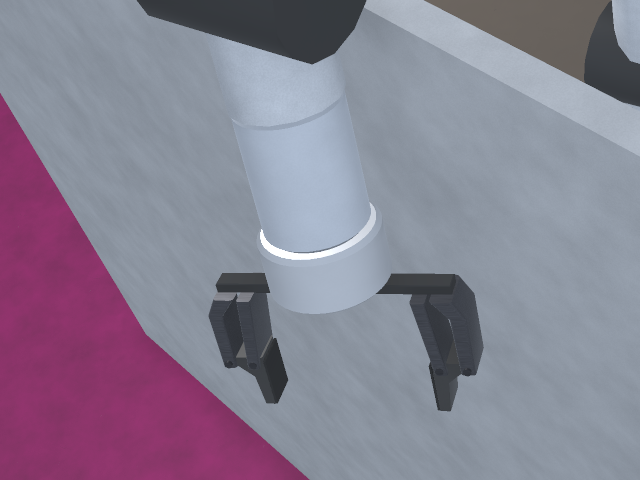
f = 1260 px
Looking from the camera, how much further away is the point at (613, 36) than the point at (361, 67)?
Approximately 261 millimeters.
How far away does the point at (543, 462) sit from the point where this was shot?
Approximately 874 millimeters.
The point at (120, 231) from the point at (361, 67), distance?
Approximately 828 millimeters.
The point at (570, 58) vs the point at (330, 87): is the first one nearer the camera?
No.
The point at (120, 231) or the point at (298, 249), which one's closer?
The point at (298, 249).
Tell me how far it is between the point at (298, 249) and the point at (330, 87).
Approximately 86 millimeters.
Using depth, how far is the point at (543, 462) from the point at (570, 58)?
Approximately 390 millimeters.
